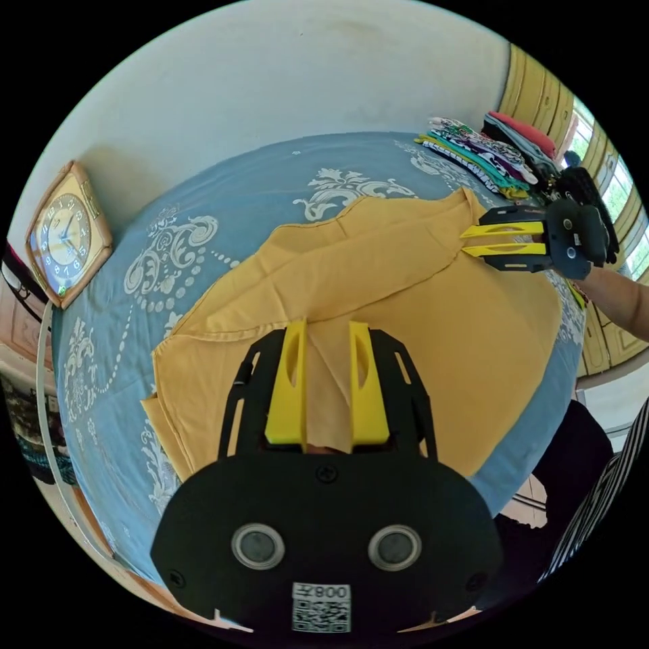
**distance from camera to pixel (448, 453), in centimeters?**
About 16.1 cm from the camera.

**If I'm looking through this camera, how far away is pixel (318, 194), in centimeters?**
Pixel (318, 194) sits about 30.6 cm away.

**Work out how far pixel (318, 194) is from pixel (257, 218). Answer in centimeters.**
They're about 12.3 cm apart.

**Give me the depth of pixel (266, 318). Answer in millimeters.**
Maybe 212 mm.

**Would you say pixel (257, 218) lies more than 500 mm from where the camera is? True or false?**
false

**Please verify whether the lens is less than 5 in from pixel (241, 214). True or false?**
false

